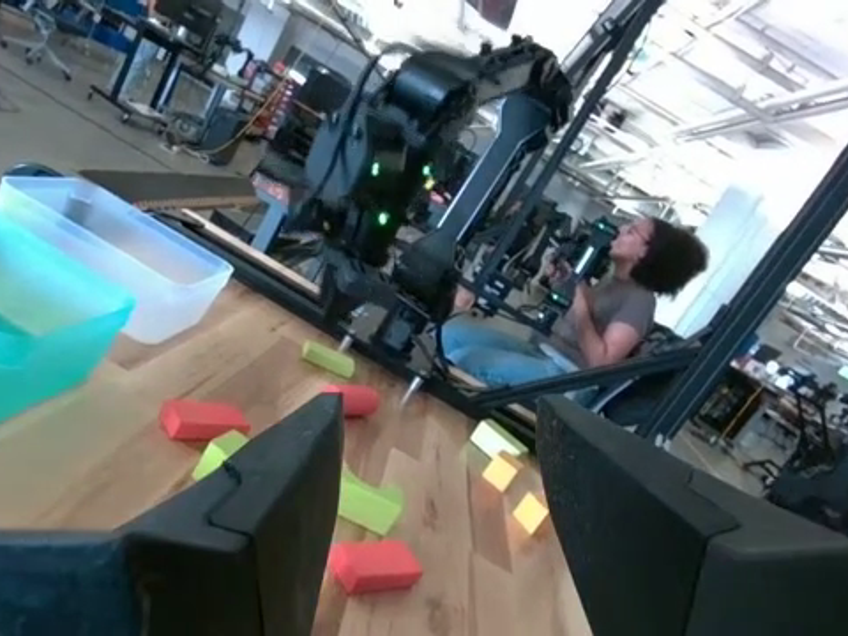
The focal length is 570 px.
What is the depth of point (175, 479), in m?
0.371
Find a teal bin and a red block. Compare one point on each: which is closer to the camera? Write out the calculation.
Teal bin: at (18, 311), depth ≈ 42.4 cm
Red block: at (371, 566), depth ≈ 37.5 cm
Compare the depths: 37.5 < 42.4
Closer: red block
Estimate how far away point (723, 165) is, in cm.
428.3
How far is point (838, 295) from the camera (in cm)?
398.7
